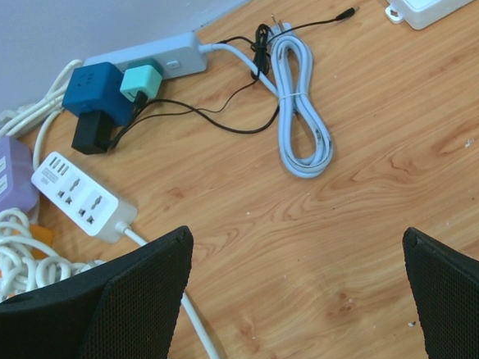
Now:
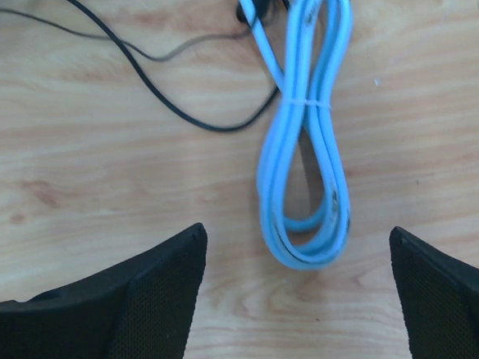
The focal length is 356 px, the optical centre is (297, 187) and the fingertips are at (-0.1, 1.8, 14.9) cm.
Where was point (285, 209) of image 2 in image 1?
[294, 151]
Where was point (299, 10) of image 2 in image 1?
[275, 55]
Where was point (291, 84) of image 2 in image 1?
[281, 89]
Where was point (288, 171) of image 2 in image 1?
[290, 131]
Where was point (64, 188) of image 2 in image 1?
[186, 187]
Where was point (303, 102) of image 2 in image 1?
[289, 95]
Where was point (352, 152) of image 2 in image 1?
[329, 115]
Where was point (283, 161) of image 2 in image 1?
[286, 126]
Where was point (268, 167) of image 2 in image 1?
[280, 132]
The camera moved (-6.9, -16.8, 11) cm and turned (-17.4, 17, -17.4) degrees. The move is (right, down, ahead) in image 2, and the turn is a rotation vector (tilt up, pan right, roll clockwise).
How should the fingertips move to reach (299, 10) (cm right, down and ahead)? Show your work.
In image 1: (275, 55)
Lens distortion: small
Without the rotation = (275, 55) rotated by (17.4, -17, 17.4) degrees = (221, -118)
Shift in y = -118 - 10 = -128 px
Pixels from centre = -118 - 187 = -305 px
Depth = (focal length × move down - pixels from centre × move ahead) / shift = (356 × (-16.8) - (-305) × 11) / (-128) = (-5980.8 - (-3355)) / (-128) = -2625.8 / (-128) = 20.5 cm
Right of the camera = (x - centre x) × depth / focal length = (299 - 297) × 20.5 / 356 = 0.1 cm
Down from the camera = (y - centre y) × depth / focal length = (10 - 187) × 20.5 / 356 = -10.2 cm
From the fingertips = (right, down, depth) - fingertips = (0.1, -10.2, 20.5) - (-0.1, 1.8, 14.9) = (0.2, -12.0, 5.6) cm
Would the fingertips close on that exact spot? no
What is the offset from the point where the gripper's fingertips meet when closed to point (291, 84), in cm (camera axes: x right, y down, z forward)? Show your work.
In image 1: (281, 89)
Lens distortion: small
Without the rotation = (281, 89) rotated by (17.4, -17, 17.4) degrees = (217, -69)
Shift in y = -69 - 84 = -153 px
Pixels from centre = -69 - 187 = -256 px
Depth = (focal length × move down - pixels from centre × move ahead) / shift = (356 × (-16.8) - (-256) × 11) / (-153) = (-5980.8 - (-2816)) / (-153) = -3164.8 / (-153) = 20.7 cm
Right of the camera = (x - centre x) × depth / focal length = (291 - 297) × 20.7 / 356 = -0.3 cm
Down from the camera = (y - centre y) × depth / focal length = (84 - 187) × 20.7 / 356 = -6.0 cm
From the fingertips = (right, down, depth) - fingertips = (-0.3, -6.0, 20.7) - (-0.1, 1.8, 14.9) = (-0.2, -7.8, 5.8) cm
Would the fingertips close on that exact spot? no
